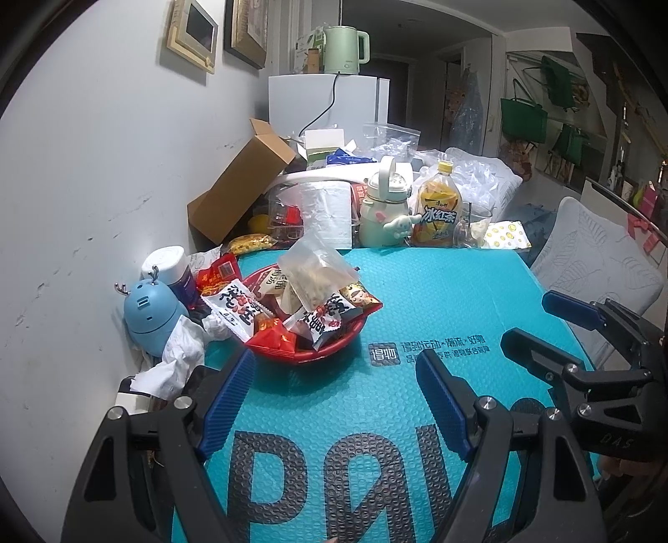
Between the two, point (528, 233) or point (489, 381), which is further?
point (528, 233)

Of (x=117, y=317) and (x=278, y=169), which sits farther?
(x=278, y=169)

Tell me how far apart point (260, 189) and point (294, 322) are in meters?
0.30

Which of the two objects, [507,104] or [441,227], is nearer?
[441,227]

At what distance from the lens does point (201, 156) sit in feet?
1.64

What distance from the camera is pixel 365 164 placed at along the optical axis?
0.53 metres

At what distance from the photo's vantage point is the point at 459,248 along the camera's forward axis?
500mm

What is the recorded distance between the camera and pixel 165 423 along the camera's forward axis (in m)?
0.06

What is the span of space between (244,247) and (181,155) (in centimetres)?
24.1

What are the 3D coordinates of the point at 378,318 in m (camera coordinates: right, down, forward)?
(0.068, 0.052, 0.371)

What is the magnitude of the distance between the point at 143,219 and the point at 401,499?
49.1cm

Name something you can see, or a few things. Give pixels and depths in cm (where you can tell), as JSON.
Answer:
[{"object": "kettle", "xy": [344, 49]}, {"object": "snack bowl", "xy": [309, 355], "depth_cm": 25.3}, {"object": "cluttered table", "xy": [439, 301], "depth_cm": 40.0}, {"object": "small white fridge", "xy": [296, 99], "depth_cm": 83.6}]

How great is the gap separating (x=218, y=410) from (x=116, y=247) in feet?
1.03

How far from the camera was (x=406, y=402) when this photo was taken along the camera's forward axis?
26.7 cm

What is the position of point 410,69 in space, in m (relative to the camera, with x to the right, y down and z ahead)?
(1.116, -3.062, 2.599)

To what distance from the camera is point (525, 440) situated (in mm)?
54

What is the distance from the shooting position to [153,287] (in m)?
0.26

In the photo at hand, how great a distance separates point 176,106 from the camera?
1.122 ft
